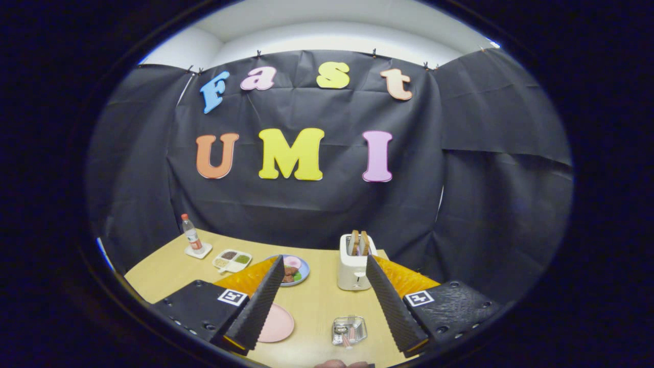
<question>Could you estimate how far the wooden table at 317,301 is from the camera, in cm? Number only.</question>
<answer>41.2</answer>
<question>Could you estimate how far the spot at 351,128 is from the camera, in cm? Number only.</question>
<answer>81.2</answer>
<question>Could you estimate how far the white toaster at 354,263 is from the camera, in cm? Number only.</question>
<answer>43.7</answer>
<question>Could you estimate how far the spot at 280,250 is from the camera, in cm? Number only.</question>
<answer>70.5</answer>
